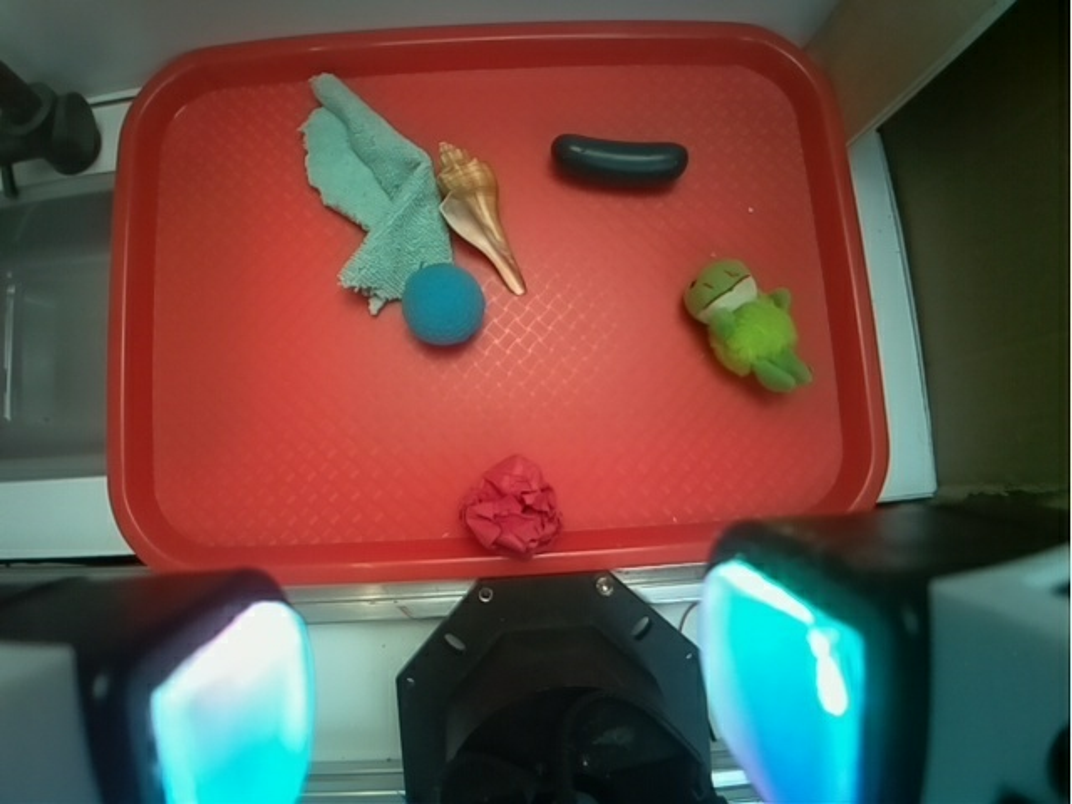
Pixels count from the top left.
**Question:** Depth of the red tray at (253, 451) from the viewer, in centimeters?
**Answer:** 28.4 centimeters

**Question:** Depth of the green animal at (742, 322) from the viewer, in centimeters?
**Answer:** 26.8 centimeters

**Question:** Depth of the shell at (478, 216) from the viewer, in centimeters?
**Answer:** 27.8 centimeters

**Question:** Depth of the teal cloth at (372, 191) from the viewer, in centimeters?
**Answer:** 29.3 centimeters

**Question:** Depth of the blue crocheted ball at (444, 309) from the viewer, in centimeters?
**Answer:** 26.3 centimeters

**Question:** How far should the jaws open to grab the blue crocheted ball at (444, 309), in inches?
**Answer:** 1.6 inches

